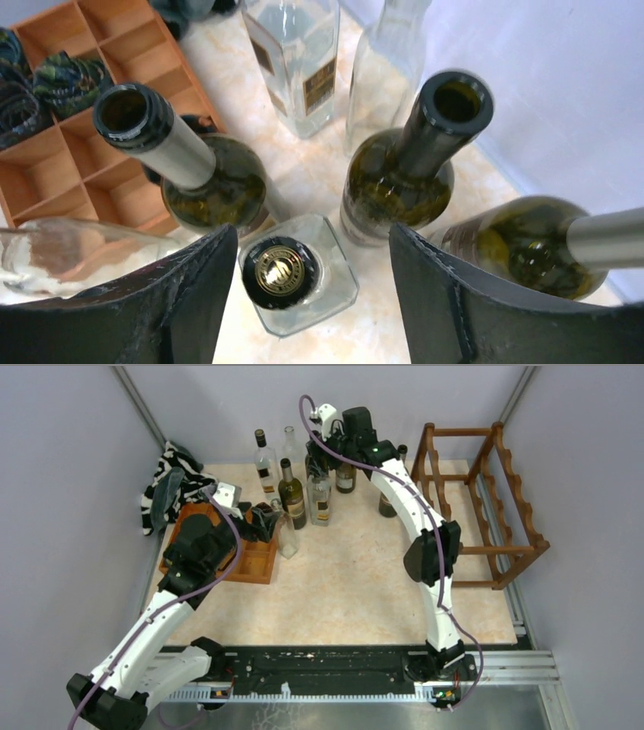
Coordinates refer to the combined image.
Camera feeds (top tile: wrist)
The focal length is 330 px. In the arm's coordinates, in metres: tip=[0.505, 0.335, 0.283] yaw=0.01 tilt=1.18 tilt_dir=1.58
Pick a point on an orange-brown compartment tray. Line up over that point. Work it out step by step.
Orange-brown compartment tray: pixel (69, 144)
Spot straight below the gripper: (314, 246)
Error right in the image ≈ -0.296 m
Error up in the image ≈ 0.138 m
Image right, in the arm's axes = (cos(yaw), sin(yaw)) = (cos(0.01), sin(0.01)) = (1.000, 0.010)
Image up, in the arm's axes = (-sin(yaw), cos(yaw)) = (-0.010, 1.000)
Move = error right × image right + error up × image up = -0.296 × (1.000, 0.010) + 0.138 × (-0.010, 1.000) = (-0.297, 0.135) m
Goal = tip + move = (0.505, 0.335) + (-0.297, 0.135) = (0.208, 0.470) m
Distance to move = √((-0.297)² + 0.135²) = 0.326 m
Already lined up (within 0.02 m)? 0.326 ≥ 0.02, so no
